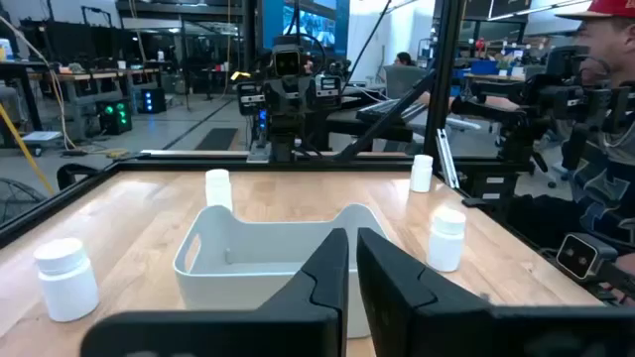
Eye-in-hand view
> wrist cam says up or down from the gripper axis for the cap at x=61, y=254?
Down.
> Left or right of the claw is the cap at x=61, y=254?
Left.
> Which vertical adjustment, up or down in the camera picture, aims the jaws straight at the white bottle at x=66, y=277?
Down.
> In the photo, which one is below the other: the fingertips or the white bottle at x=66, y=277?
The white bottle at x=66, y=277.
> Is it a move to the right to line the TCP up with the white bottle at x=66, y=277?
No.
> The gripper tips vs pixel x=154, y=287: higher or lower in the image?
Higher.
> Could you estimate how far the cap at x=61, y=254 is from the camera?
29.2cm.
